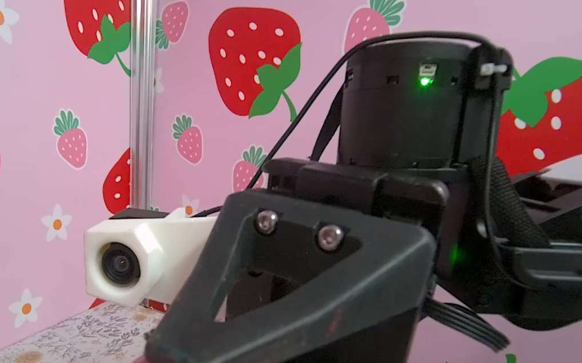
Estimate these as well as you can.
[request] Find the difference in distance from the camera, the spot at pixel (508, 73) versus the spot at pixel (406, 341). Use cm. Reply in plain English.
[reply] Around 5.9 cm, I think.
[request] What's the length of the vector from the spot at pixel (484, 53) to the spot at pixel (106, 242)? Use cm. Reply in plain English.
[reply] That's roughly 16.0 cm.
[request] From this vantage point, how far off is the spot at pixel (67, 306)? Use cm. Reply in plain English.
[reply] Roughly 67.0 cm from the viewpoint.
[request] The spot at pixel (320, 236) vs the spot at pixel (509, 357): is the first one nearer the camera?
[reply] yes
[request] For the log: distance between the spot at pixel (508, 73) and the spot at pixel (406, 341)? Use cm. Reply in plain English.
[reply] Roughly 11.2 cm.
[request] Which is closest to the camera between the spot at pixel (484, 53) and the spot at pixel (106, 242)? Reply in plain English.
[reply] Pretty sure it's the spot at pixel (106, 242).
